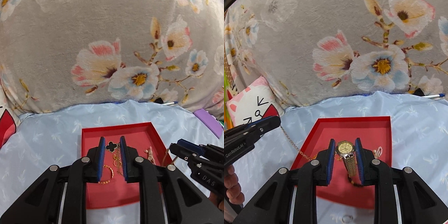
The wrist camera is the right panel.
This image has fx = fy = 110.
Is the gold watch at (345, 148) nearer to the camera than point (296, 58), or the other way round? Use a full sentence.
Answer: Measured from the camera, the closer of point (296, 58) and the gold watch at (345, 148) is the gold watch at (345, 148).
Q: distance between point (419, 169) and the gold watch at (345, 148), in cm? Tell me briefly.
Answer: Straight-line distance, point (419, 169) to the gold watch at (345, 148): 21.4cm.
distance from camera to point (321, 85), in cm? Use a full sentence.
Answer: From where the picture was taken, point (321, 85) is about 46.2cm away.
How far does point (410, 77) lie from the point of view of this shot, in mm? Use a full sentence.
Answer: Measured from the camera, point (410, 77) is 310mm away.
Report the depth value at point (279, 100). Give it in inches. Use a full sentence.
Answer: The camera sees point (279, 100) at a depth of 25.1in.
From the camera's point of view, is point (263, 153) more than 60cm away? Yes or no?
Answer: no
